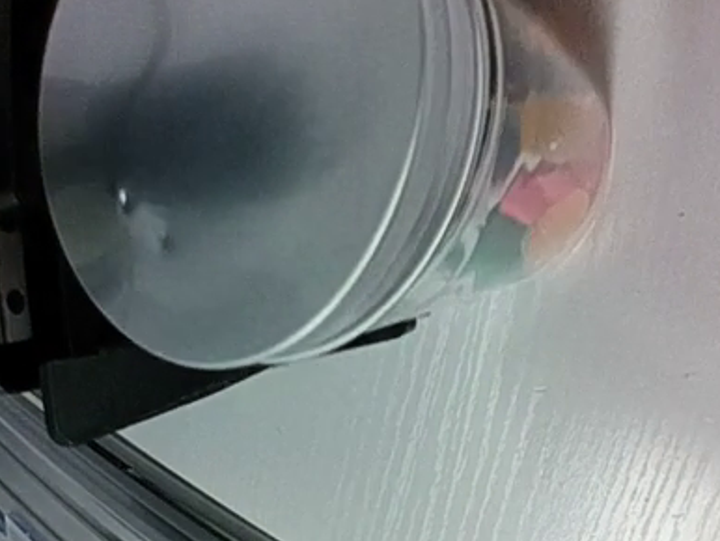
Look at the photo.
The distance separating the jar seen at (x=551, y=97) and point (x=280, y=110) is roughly 7.4 cm.
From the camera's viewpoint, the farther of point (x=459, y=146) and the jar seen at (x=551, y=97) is the jar seen at (x=551, y=97).
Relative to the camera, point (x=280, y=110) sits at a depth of 7.8 cm.
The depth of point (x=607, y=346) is 15.5 cm.
